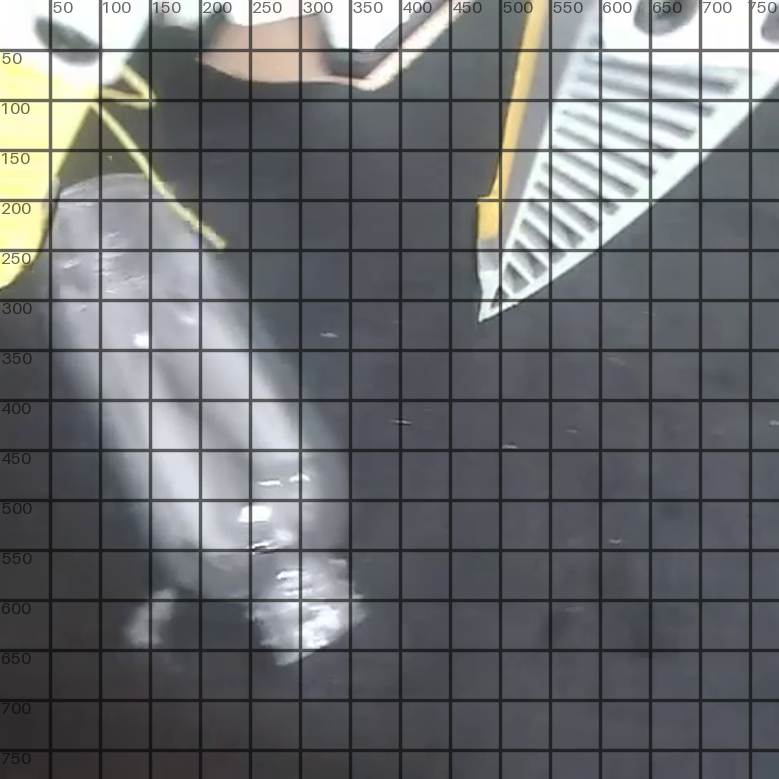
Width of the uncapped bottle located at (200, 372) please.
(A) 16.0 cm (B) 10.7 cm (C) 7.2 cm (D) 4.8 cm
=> D
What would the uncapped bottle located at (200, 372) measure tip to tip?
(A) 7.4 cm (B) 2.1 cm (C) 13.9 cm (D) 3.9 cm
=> C
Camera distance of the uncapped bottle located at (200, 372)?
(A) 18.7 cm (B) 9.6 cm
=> A
